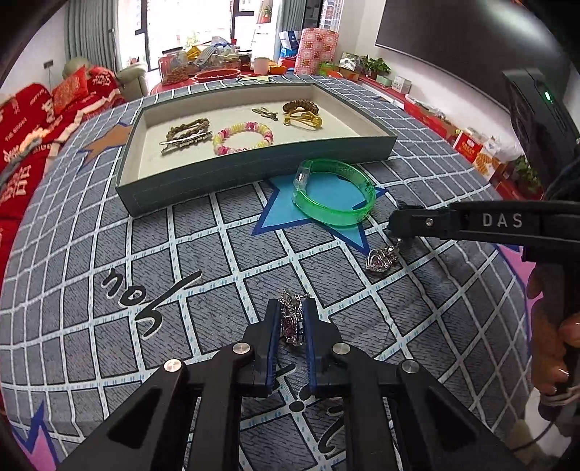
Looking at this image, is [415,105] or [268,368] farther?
[415,105]

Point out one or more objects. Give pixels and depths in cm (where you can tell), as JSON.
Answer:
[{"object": "brown coil tie", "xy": [301, 106]}, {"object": "brown braided clip", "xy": [187, 134], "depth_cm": 21.7}, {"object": "green bangle", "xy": [335, 196]}, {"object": "purple stone", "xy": [289, 322], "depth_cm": 12.3}, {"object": "grey tray", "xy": [254, 170], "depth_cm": 18.2}, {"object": "small metal clip", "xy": [265, 113], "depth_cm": 27.6}]

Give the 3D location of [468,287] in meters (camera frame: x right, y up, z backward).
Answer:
(0.156, -0.035, -0.152)

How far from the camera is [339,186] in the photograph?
0.661 ft

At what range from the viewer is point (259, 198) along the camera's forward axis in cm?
18.1

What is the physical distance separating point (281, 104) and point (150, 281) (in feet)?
1.050

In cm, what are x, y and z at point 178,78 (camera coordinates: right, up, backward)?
(-59.2, 88.0, -79.7)

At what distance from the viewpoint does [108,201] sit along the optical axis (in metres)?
0.164

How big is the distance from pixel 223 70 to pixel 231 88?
67.0cm

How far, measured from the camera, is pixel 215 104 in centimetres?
27.9

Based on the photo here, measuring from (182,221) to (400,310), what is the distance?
173 mm

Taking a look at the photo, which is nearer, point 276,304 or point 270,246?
point 276,304

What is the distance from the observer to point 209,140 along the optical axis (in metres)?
0.223

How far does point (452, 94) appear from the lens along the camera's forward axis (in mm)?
1179

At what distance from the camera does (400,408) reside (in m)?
0.054

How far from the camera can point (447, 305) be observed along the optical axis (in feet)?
0.460

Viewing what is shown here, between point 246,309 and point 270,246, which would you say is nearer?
point 246,309
